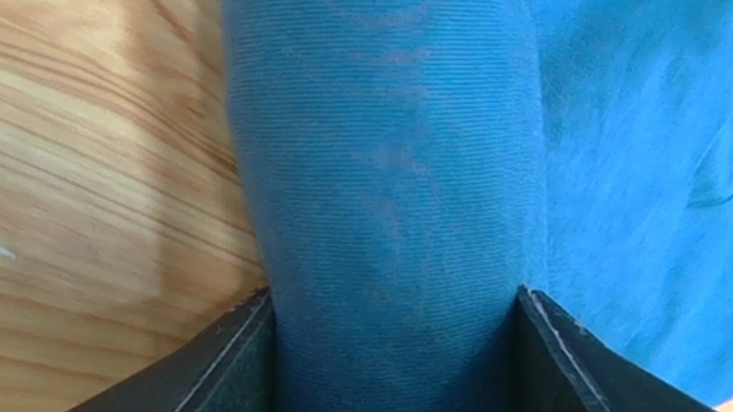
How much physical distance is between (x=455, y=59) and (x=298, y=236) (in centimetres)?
4.0

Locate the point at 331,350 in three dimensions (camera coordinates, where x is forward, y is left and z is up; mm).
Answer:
(127, 6, -24)

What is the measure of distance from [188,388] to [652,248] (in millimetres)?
157

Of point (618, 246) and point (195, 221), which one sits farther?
point (618, 246)

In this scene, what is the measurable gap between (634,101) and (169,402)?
0.16m

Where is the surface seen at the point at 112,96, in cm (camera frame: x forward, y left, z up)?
(13.6, 4.4, 1.9)

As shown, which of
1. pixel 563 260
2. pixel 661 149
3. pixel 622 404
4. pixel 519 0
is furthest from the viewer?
pixel 661 149

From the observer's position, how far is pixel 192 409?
0.09 meters

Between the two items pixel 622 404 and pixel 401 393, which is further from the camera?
pixel 401 393

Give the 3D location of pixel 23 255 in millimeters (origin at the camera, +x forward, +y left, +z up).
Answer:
(127, 56, -8)

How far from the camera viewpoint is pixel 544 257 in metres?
0.14

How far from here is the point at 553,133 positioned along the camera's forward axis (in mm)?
187

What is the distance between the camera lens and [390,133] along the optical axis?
125 mm

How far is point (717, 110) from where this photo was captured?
0.23 meters

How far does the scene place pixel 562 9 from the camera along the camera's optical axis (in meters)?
0.20

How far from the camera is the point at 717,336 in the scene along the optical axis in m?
0.24

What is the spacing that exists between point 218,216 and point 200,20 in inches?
1.47

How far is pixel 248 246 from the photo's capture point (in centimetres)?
15.2

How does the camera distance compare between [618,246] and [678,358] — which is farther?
[678,358]

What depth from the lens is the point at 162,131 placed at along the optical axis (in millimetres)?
141

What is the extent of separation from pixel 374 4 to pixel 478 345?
6.0cm

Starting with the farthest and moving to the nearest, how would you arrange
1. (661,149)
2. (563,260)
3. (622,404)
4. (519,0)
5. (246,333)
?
(661,149), (563,260), (519,0), (246,333), (622,404)

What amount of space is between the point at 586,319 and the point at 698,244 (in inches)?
2.35
